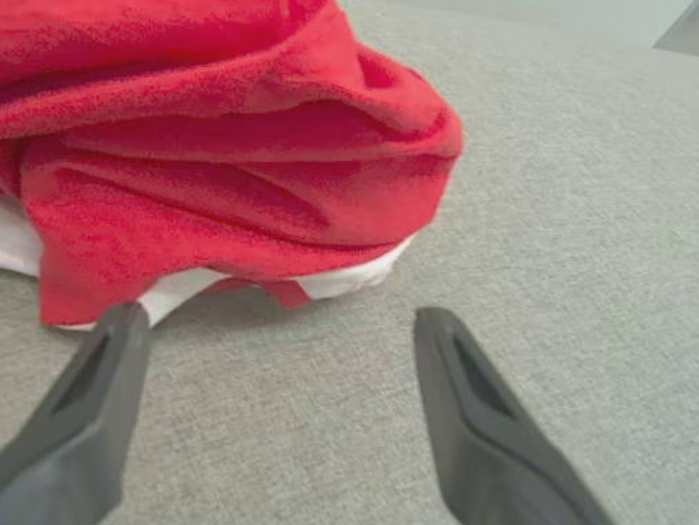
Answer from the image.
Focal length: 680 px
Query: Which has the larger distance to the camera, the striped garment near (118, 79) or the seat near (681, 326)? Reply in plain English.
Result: In this photo, of the striped garment near (118, 79) and the seat near (681, 326), the more distant one is the seat.
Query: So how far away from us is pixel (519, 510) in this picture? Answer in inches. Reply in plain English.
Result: The z-distance from the camera to pixel (519, 510) is 3.0 in.
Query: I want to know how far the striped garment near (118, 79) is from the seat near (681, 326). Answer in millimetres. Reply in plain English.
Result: The distance from the striped garment near (118, 79) to the seat near (681, 326) is 274 mm.
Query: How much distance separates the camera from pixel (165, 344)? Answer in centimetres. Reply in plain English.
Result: Looking through the camera, pixel (165, 344) is about 18.9 cm away.
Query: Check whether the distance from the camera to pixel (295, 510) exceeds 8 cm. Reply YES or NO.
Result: YES
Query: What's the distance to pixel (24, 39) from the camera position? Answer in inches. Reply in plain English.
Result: In this image, the depth of pixel (24, 39) is roughly 5.4 in.
